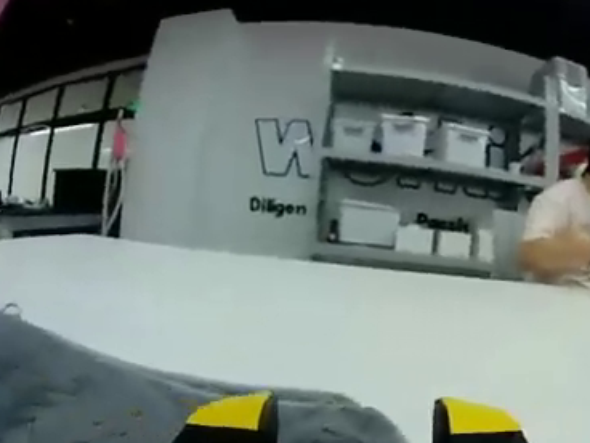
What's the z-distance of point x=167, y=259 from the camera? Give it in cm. 73 cm, roughly.
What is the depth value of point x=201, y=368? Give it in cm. I'd say 24 cm.
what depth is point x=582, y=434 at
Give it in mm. Approximately 127 mm.
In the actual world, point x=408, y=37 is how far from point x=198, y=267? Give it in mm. Straight line: 2743 mm.
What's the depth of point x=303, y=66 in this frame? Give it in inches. Point x=303, y=66 sits about 104 in away.
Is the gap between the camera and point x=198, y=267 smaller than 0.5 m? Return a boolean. false
